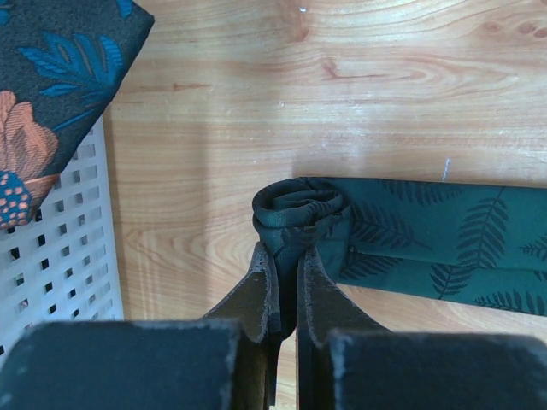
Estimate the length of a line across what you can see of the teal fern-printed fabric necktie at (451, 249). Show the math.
True size ~ 5.0 cm
Opposite edges: (449, 300), (454, 185)
Apparent size = sqrt((454 - 449)**2 + (300 - 185)**2) = 115 px
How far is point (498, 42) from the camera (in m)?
0.133
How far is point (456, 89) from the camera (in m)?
0.141
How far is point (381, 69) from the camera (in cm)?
14.8
